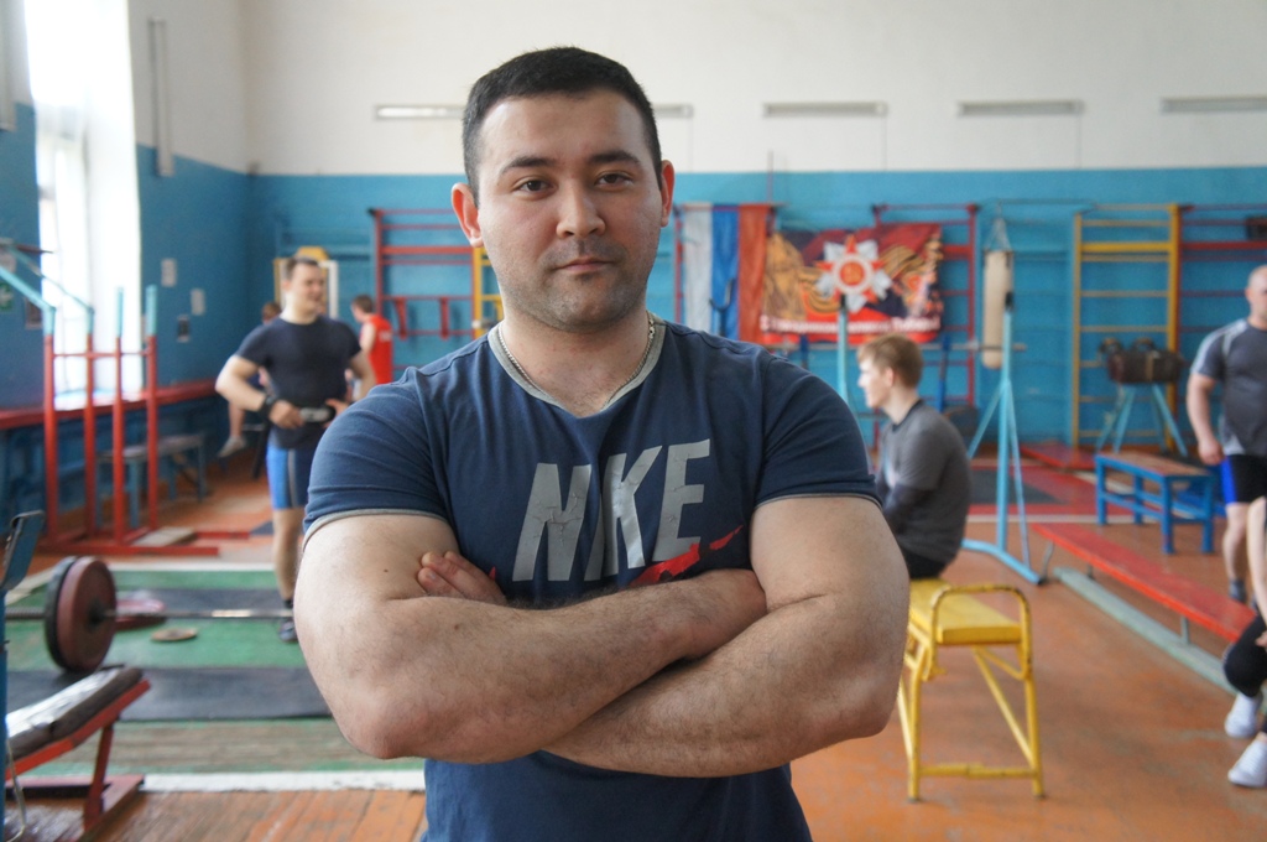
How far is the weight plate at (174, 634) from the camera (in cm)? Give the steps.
Edges: (150, 636), (198, 634)
Physical span ≈ 21.0 cm
Apparent span = √((198 − 150)² + (636 − 634)²) = 48 px
Focal length ≈ 1410 px
Distance from the camera = focal length × physical span / apparent span = 1410 × 21.0 / 48 = 616.9 cm
